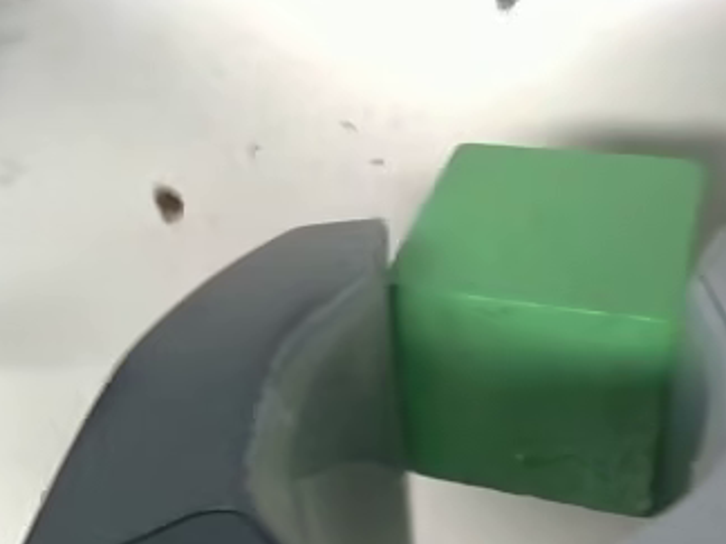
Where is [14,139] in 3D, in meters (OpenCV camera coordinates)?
(-0.100, -0.038, 0.256)

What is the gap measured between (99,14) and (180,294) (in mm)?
82

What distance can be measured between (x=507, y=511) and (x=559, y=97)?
129mm

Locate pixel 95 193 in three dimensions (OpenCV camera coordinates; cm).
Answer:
(-7.7, -2.2, 25.6)

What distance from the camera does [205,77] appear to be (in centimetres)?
22.5

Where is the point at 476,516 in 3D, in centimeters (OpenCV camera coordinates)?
(3.5, 7.6, 26.7)

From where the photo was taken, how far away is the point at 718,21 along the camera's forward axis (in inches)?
7.06

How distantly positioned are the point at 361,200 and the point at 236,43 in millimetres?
49

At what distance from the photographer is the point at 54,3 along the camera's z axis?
23.0 centimetres

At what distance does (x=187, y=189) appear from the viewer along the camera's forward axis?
24.4cm

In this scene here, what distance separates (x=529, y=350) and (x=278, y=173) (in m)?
0.136

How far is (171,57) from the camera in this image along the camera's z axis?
22.6 centimetres

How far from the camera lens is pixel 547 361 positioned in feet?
0.355

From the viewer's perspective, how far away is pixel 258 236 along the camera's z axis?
244mm

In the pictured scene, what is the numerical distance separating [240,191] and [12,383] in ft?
0.430

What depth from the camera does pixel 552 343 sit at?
10.7 centimetres

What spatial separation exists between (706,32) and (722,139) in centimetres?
2.4

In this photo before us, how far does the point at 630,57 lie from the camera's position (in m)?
0.188
